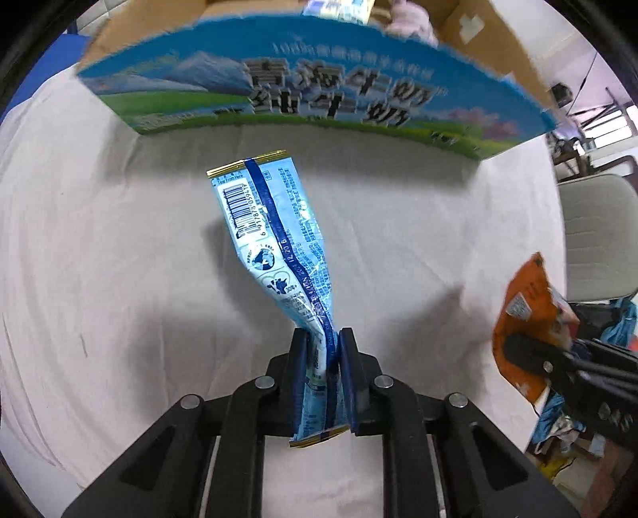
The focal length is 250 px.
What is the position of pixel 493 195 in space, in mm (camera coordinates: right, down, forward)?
(173, -76, 190)

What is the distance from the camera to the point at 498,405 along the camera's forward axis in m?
0.191

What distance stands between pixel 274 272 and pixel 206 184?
9.7 centimetres

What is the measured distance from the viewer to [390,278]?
0.558 ft

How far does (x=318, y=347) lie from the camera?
10.1 cm

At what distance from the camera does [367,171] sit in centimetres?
16.8

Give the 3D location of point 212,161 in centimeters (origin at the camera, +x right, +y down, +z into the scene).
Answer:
(-7.6, -7.8, 15.0)

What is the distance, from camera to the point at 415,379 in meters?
0.173

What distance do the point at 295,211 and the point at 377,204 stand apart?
8.3 cm

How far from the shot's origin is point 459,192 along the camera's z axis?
18.2 cm

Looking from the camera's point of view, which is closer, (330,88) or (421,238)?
(330,88)

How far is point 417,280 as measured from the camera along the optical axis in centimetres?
17.3

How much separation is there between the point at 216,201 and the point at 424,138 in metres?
0.175

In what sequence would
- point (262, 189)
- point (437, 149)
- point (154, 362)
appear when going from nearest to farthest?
point (262, 189) < point (154, 362) < point (437, 149)

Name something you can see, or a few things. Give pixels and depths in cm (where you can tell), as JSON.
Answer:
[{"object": "white-clothed counter", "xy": [99, 259]}, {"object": "blue packet", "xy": [278, 247], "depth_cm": 10.5}, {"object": "cardboard box", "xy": [319, 95], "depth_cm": 13.1}]

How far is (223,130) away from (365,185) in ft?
0.377

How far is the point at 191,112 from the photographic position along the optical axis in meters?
0.131

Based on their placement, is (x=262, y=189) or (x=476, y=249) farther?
(x=476, y=249)
